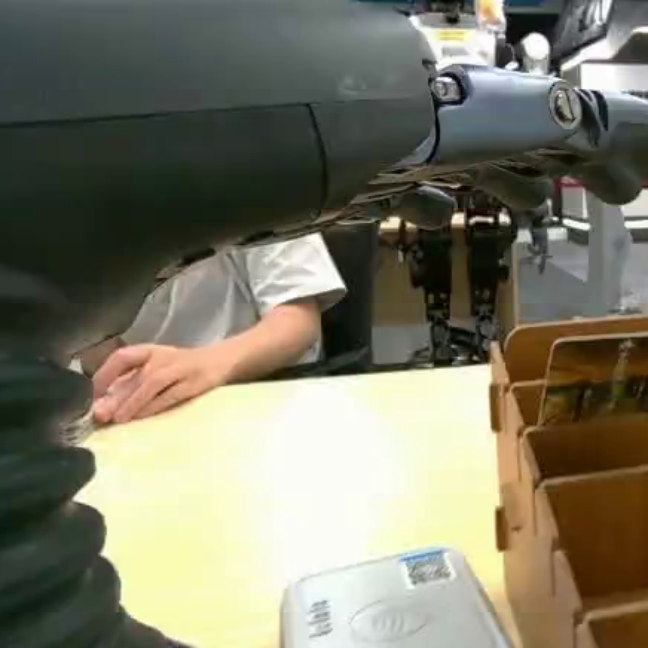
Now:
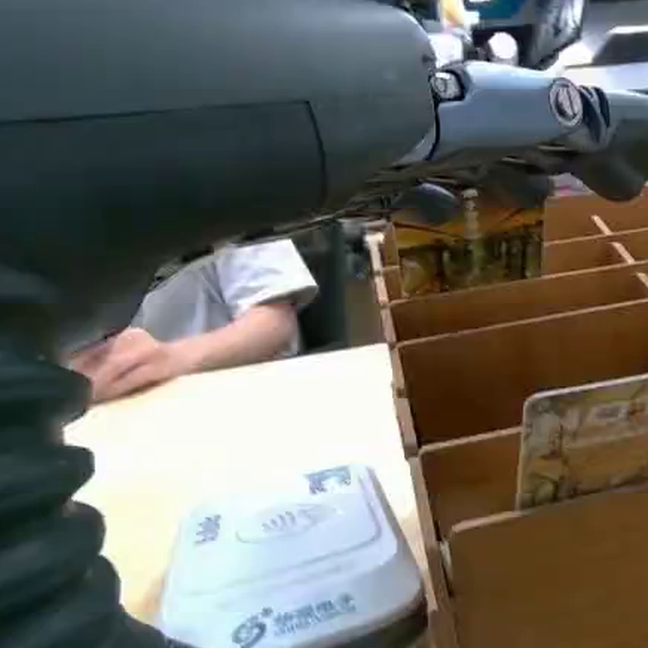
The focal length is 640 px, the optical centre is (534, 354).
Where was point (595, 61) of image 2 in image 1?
[615, 58]
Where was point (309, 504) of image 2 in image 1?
[413, 598]
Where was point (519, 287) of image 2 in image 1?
[647, 423]
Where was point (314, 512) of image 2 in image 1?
[420, 609]
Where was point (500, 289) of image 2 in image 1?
[629, 423]
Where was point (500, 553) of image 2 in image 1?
out of view
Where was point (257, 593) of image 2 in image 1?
out of view
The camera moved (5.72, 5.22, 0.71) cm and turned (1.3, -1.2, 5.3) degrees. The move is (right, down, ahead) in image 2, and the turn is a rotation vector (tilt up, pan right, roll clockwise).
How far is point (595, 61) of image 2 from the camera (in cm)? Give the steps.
Match in image 1: (615, 58)
Lens distortion: small
Without the rotation = (615, 58) rotated by (-1.3, 1.2, -5.3) degrees = (601, 68)
Parallax in y = 68 - 61 = 7 px, too small to triangulate
Depth by eye ~ 459.0 cm
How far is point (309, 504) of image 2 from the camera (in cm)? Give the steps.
Match in image 1: (413, 598)
Lens distortion: small
Without the rotation = (413, 598) rotated by (-1.3, 1.2, -5.3) degrees = (450, 624)
Parallax in x = 450 - 309 = 141 px
Pixels from centre = 450 - 534 = -84 px
Depth = (focal length * move right - pixels from centre * move ahead) / parallax = (640 * 5.72 - (-84) * 0.71) / 141 = (3660.8 - (-59.64)) / 141 = 3720.44 / 141 = 26.4 cm
